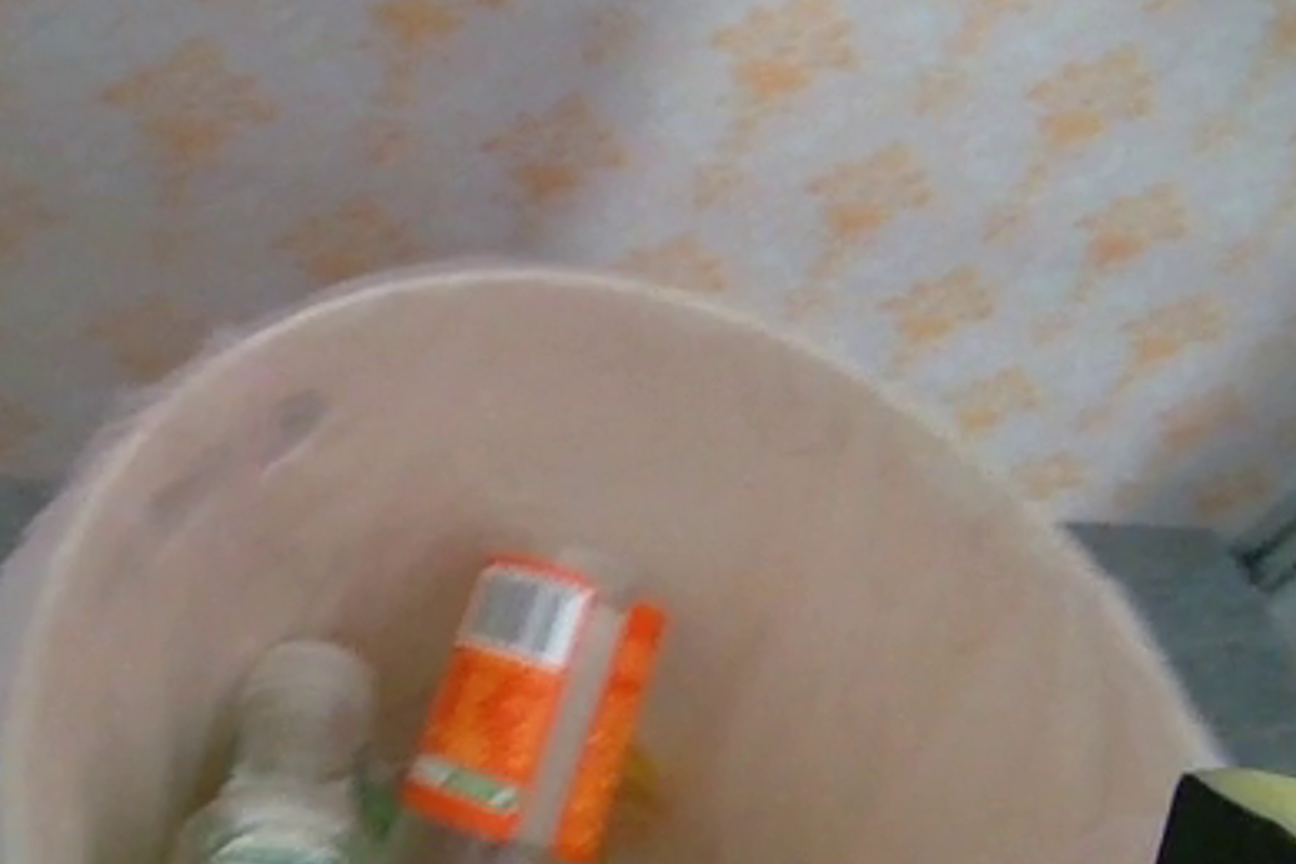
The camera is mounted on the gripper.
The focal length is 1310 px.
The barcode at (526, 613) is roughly 23 millimeters across.
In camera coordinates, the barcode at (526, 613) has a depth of 372 millimeters.
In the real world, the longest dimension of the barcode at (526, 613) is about 33 millimeters.
